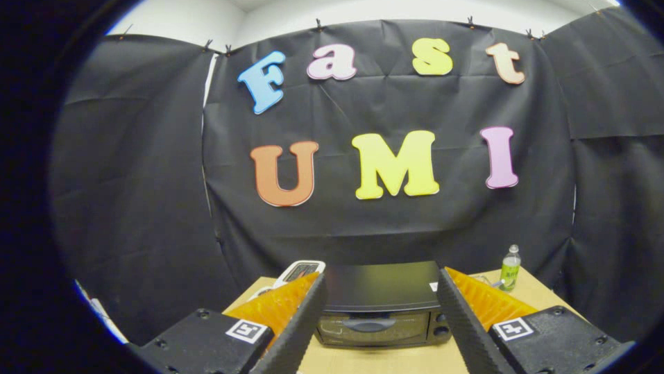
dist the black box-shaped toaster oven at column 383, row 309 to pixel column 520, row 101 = 103 centimeters
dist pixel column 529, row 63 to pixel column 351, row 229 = 125 centimeters
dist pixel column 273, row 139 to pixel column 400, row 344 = 96 centimeters
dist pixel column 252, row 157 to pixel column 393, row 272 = 80 centimeters
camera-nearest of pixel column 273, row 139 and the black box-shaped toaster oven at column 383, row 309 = the black box-shaped toaster oven at column 383, row 309
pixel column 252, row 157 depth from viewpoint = 98 centimeters
